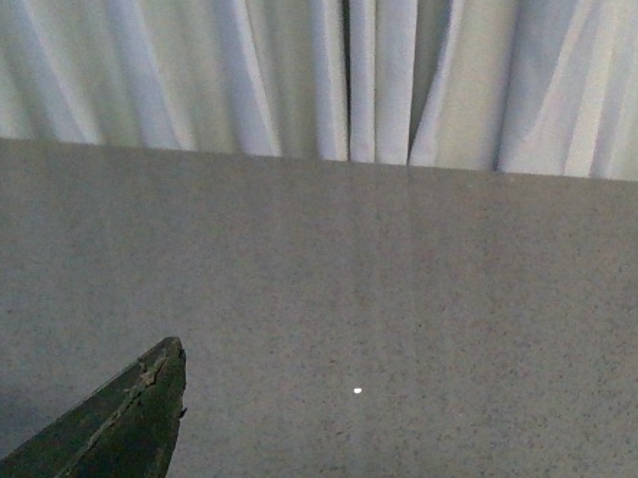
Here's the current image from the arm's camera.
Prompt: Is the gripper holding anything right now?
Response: No, nothing visible

Prompt: Looking at this photo, what's the depth of the white pleated curtain at (376,6)? Give it in millimeters.
Response: around 566mm

Prompt: Determine the distance from the spot at pixel (291,373) to the white pleated curtain at (376,6). Give it in millimeters.
Response: around 372mm

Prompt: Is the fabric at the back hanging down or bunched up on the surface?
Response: Hanging down in folds

Prompt: Depth ordering question: the spot at pixel (568,97) in front of the spot at pixel (101,125) relative to the camera? Reply YES or NO.
Response: YES

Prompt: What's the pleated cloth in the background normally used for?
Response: Covering a window or screening an area

